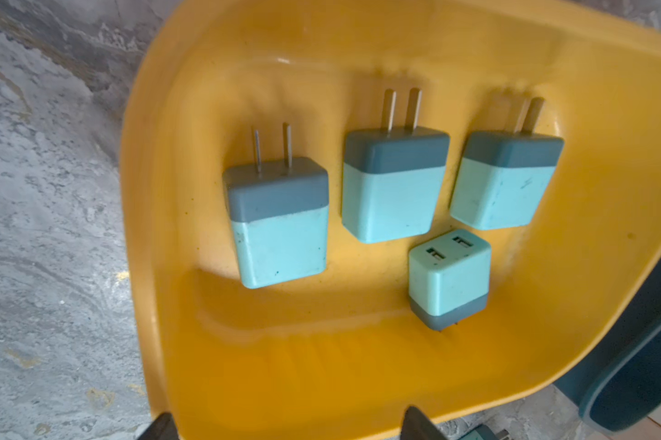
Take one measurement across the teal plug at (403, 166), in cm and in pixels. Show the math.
Real span: about 4.6 cm
Edge pixels: (344, 162), (444, 170)
Span in the image = sqrt((444 - 344)^2 + (170 - 162)^2) = 100 px
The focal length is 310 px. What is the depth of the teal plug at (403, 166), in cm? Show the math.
Distance = focal length * real span / span in the image = 310 * 4.6 / 100 = 14.3 cm
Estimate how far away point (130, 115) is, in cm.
6.2
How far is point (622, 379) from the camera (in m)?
0.294
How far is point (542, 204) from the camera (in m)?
0.194
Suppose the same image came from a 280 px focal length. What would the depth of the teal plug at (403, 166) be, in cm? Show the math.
Distance = focal length * real span / span in the image = 280 * 4.6 / 100 = 12.9 cm
